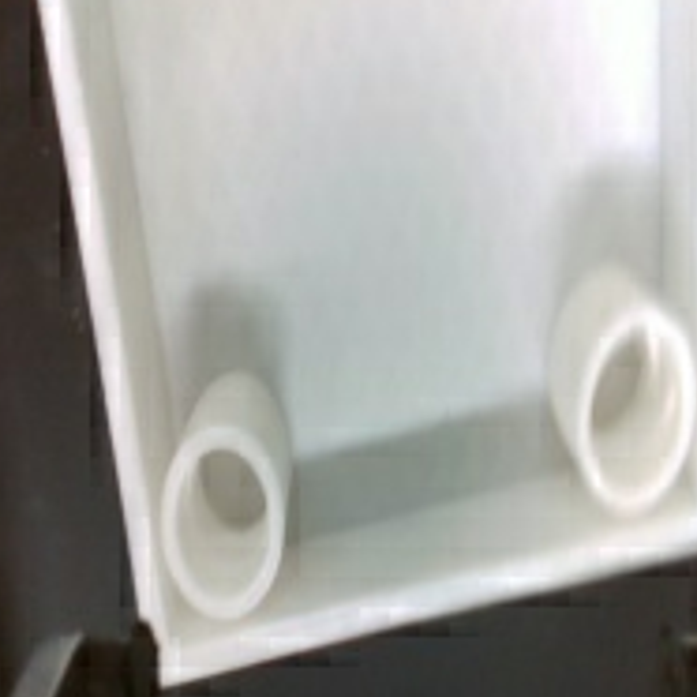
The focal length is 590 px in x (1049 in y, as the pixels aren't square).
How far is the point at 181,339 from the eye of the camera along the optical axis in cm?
18.1

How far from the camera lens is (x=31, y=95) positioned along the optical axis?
0.170 m

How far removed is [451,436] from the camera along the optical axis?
0.189 m

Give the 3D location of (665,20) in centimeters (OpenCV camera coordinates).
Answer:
(9.1, -5.3, 16.9)

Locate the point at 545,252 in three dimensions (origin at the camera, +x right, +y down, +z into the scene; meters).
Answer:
(0.060, -0.016, 0.180)

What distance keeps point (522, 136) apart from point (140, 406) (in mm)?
117

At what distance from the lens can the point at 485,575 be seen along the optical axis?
6.57 inches

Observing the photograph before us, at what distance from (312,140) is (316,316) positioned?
0.030 meters

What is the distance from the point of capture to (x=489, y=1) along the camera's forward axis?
16.7 centimetres

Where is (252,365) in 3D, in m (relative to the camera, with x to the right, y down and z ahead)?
(-0.029, 0.003, 0.183)

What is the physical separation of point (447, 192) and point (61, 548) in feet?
0.451

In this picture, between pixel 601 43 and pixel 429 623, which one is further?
pixel 429 623

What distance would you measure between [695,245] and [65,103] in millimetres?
167

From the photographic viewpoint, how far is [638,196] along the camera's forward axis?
0.581ft

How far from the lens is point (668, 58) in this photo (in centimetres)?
17.0

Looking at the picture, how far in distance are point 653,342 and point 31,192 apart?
0.593ft

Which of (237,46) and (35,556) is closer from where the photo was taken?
(237,46)

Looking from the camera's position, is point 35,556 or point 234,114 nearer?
point 234,114

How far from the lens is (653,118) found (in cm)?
17.3

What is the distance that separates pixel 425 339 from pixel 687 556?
102 mm

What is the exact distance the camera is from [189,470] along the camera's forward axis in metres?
0.163
